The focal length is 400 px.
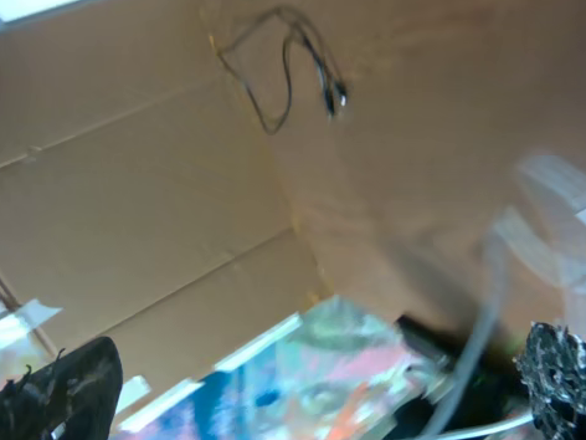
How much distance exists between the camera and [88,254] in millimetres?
839

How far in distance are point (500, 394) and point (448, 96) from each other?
35.6 centimetres

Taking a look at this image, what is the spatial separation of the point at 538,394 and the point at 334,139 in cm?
52.7

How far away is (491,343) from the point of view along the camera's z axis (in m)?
0.48

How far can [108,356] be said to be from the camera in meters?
0.09

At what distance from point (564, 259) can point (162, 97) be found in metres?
0.78

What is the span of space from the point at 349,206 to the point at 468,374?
29.9 centimetres

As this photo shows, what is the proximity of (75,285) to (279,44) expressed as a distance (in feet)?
2.06

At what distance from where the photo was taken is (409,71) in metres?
0.38

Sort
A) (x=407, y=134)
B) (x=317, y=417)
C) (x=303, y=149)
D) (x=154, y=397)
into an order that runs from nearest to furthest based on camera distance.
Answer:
(x=407, y=134), (x=303, y=149), (x=154, y=397), (x=317, y=417)

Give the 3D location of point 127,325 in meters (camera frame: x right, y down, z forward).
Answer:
(-0.355, 0.226, 0.881)

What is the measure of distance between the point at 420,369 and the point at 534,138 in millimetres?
426

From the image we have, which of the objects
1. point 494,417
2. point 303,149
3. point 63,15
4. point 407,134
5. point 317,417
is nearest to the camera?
point 407,134

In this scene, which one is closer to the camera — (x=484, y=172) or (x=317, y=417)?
(x=484, y=172)

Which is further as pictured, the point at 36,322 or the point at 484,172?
the point at 36,322

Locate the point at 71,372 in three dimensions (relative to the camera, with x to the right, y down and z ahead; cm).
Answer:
(-4.2, 2.9, 7.8)

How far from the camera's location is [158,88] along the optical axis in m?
0.85

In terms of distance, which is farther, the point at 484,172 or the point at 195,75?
the point at 195,75

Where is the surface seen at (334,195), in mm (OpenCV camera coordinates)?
(73, -42, 696)

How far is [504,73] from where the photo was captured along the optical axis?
0.29 metres

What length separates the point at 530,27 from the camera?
0.26 m

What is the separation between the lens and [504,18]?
26.8 centimetres

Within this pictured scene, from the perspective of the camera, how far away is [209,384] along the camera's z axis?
3.167ft
